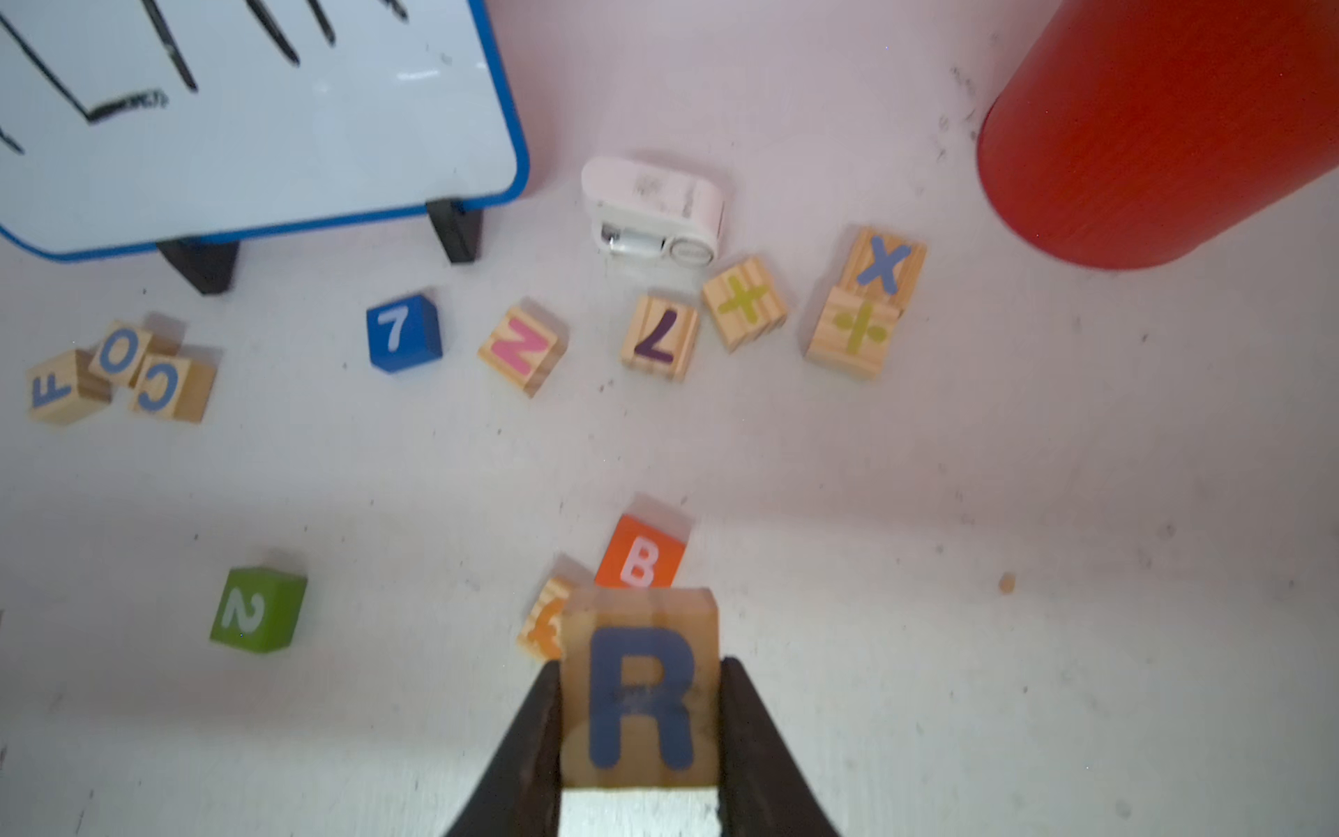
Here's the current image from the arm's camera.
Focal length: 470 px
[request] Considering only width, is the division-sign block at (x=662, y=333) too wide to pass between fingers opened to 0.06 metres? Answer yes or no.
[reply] No.
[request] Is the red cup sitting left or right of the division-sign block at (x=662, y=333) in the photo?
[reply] Right.
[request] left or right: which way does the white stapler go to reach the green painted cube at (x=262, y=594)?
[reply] Left.
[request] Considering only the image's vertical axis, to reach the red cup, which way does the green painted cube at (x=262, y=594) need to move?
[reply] Up.
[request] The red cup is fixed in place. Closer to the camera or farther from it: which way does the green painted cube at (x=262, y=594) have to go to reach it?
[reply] Closer.
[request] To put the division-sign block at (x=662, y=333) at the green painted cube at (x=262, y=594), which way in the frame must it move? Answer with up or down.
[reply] Down.
